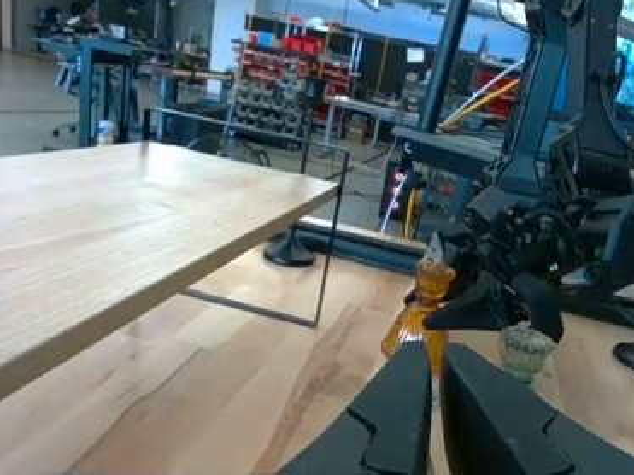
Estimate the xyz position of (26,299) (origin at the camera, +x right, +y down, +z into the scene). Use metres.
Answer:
(-0.109, 0.024, 0.221)

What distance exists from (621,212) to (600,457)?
46.3 cm

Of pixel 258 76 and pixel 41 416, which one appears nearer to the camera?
pixel 41 416

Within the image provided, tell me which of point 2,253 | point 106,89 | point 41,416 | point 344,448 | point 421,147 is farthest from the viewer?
point 106,89

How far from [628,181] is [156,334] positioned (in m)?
0.436

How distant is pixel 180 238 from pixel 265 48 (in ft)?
10.644

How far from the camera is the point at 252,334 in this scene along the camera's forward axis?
0.513 meters

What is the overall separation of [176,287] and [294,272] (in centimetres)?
40.9

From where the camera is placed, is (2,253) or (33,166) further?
(33,166)

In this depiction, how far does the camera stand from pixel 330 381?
461 mm

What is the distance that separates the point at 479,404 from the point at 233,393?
0.369 m

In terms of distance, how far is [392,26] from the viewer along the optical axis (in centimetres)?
332.7

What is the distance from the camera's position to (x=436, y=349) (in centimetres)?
45.2

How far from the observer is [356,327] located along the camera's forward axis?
0.563 meters

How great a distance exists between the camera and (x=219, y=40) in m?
3.703

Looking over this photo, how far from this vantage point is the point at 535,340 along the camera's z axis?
46.7 centimetres

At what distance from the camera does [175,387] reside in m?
0.415

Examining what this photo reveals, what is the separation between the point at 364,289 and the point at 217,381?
270mm

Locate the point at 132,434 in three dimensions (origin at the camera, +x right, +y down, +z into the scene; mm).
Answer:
(-116, 125, 359)

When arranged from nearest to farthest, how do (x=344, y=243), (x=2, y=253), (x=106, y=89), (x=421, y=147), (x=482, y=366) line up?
(x=482, y=366)
(x=2, y=253)
(x=344, y=243)
(x=421, y=147)
(x=106, y=89)

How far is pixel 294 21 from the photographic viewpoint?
3408 millimetres

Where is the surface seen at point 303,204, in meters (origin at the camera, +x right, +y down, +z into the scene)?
(-0.009, -0.026, 0.442)

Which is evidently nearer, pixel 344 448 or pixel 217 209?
pixel 344 448
